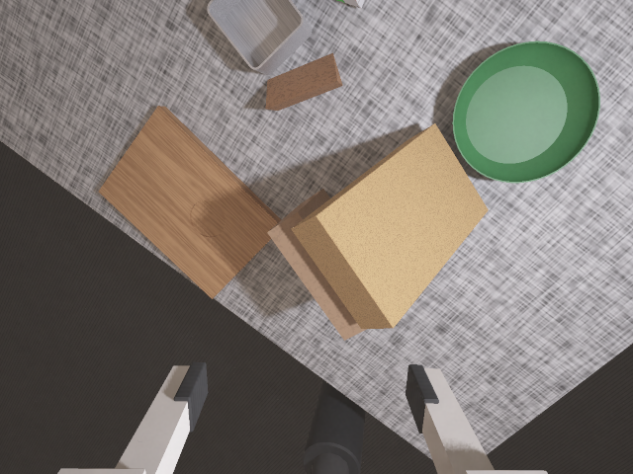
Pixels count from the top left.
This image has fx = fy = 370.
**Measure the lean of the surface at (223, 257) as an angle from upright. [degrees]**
90°.

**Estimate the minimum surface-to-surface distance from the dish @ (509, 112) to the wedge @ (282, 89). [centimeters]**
12.2 centimeters.

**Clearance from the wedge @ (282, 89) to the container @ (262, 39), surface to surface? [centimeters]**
0.4 centimeters.

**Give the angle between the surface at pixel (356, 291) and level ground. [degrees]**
39°.

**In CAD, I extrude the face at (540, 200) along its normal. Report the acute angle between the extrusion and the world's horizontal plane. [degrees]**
90°.

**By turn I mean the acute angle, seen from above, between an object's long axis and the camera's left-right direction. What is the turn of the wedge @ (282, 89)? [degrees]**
19°.

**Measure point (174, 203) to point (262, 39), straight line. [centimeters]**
23.0 centimeters.

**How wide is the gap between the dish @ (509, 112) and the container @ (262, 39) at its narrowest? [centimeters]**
17.3 centimeters.

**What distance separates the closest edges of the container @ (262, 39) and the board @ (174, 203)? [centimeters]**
11.6 centimeters.

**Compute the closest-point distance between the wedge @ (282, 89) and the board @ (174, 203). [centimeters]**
9.7 centimeters.

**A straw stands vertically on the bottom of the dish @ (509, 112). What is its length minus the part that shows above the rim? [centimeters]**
2.6 centimeters.

